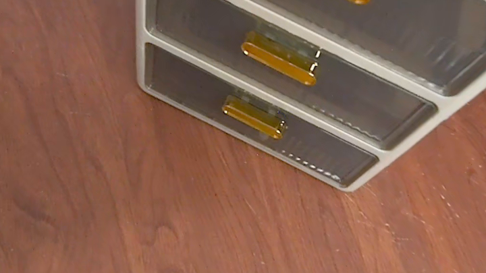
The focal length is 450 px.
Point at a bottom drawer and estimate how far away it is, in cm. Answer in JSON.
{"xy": [185, 83], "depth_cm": 35.3}
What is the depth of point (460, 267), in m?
0.381
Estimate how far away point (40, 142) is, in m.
0.361
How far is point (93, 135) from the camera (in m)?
0.371
